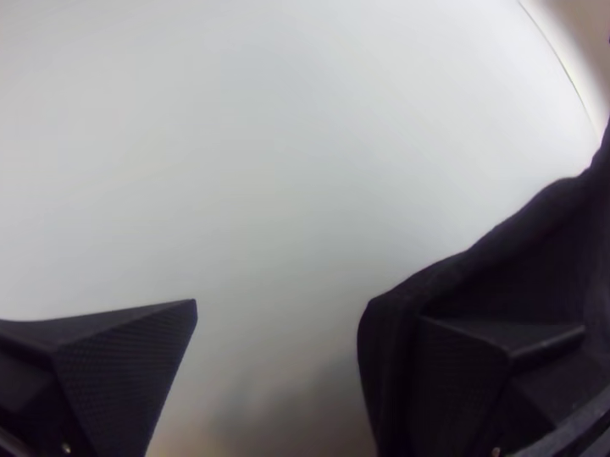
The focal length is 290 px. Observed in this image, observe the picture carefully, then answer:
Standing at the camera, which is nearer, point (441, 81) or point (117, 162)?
point (117, 162)

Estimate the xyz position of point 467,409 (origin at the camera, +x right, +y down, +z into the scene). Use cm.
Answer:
(4.0, 4.2, 5.2)

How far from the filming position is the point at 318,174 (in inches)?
11.95

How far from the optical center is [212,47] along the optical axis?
285mm

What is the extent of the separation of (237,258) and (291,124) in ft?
0.498

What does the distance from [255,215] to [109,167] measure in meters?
0.165

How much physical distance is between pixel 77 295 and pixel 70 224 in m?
0.076

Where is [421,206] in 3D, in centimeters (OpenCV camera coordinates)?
(14.1, -2.6, 33.3)

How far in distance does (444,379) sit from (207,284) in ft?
0.801

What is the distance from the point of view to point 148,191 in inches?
10.22

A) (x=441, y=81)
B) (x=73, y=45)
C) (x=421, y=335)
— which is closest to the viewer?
(x=421, y=335)

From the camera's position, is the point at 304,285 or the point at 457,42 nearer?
the point at 304,285

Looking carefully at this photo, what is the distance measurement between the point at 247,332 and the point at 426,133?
321 mm

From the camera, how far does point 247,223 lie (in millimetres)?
282

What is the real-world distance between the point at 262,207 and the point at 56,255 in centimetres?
23.5

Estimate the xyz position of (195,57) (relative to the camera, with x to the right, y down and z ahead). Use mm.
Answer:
(-123, -201, 279)

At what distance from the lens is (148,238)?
0.257 m

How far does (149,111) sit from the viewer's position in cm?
26.4

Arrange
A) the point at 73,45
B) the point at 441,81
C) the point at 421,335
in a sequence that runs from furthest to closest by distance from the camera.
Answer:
the point at 441,81
the point at 73,45
the point at 421,335

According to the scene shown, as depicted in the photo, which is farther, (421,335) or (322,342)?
(322,342)

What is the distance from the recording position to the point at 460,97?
370mm

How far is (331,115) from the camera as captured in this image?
1.026ft

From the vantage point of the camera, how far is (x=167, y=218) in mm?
263
